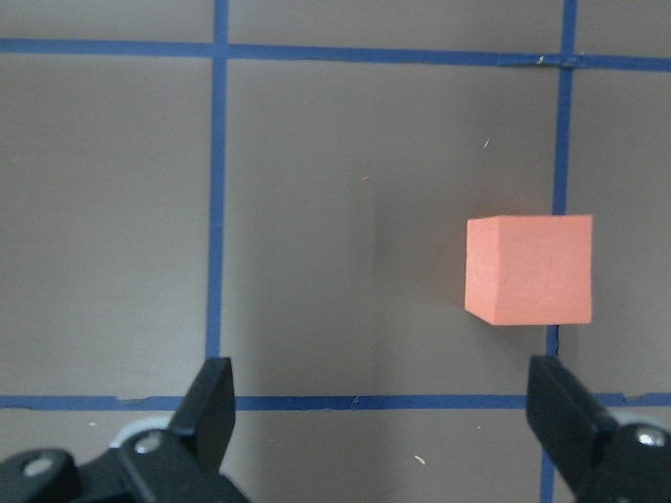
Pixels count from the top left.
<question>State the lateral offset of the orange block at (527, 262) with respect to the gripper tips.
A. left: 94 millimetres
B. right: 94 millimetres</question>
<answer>B. right: 94 millimetres</answer>
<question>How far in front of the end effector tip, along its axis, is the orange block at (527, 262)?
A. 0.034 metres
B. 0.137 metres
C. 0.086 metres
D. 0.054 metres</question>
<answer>B. 0.137 metres</answer>
